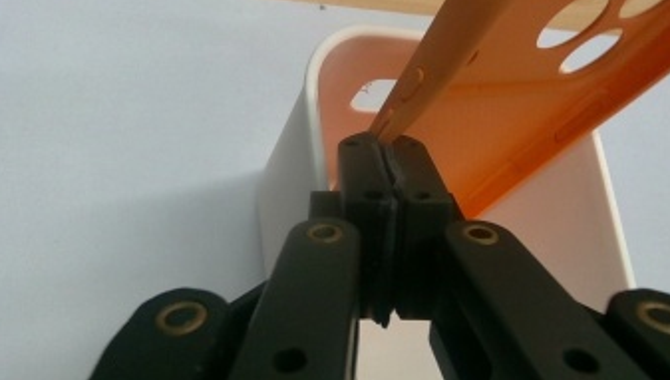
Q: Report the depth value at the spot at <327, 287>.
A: 2.7 inches.
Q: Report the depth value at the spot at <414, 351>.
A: 7.6 inches.
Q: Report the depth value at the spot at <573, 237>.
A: 5.6 inches.
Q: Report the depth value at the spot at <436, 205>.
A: 3.4 inches.
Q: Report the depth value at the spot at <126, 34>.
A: 7.4 inches.
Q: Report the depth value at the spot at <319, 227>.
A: 3.3 inches.
